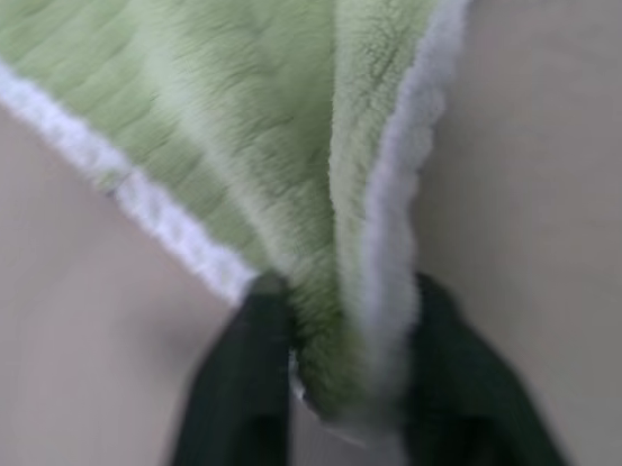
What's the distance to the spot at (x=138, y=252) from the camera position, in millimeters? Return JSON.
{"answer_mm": 114}
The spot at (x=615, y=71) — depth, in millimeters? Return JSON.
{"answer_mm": 104}
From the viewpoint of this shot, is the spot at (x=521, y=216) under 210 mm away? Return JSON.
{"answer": true}
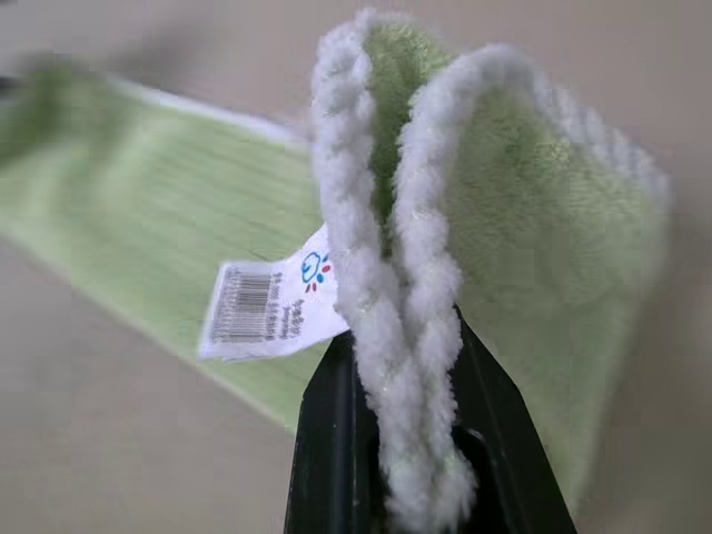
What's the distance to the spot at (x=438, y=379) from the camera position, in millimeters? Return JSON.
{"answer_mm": 62}
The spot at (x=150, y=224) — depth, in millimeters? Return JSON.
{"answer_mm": 221}
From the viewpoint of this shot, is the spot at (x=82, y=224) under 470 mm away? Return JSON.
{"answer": true}
